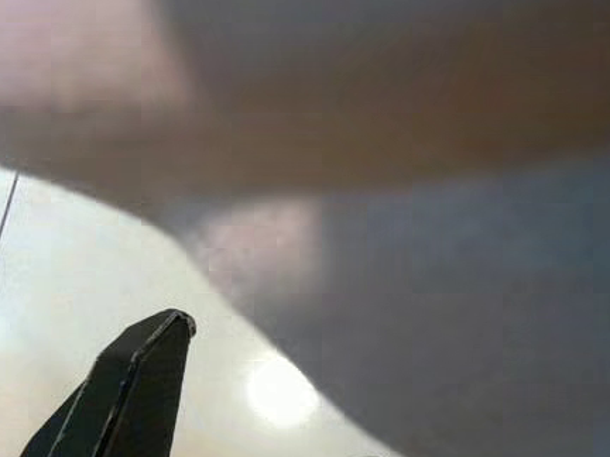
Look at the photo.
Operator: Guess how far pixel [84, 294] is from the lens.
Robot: roughly 613 mm
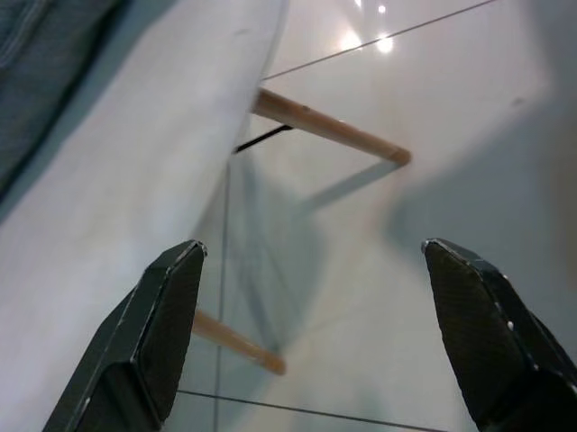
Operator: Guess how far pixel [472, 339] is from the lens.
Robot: roughly 82 mm
